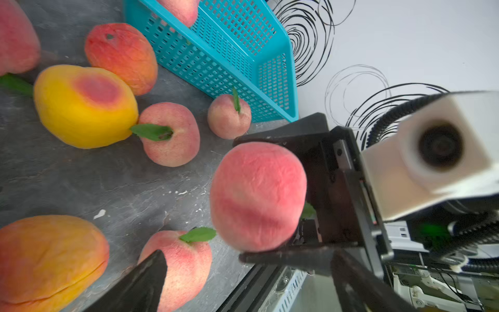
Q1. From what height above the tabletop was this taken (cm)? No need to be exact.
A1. about 26 centimetres

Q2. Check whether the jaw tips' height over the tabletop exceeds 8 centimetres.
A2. yes

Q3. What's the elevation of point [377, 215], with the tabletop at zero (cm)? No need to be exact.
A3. about 23 centimetres

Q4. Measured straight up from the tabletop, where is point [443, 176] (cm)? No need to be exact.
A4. about 27 centimetres

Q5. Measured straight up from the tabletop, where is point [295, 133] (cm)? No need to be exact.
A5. about 20 centimetres

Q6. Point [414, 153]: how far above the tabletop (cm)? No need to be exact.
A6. about 26 centimetres

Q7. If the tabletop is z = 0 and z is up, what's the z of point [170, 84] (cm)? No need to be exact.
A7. about 0 centimetres

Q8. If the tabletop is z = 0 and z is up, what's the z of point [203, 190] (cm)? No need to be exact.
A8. about 0 centimetres

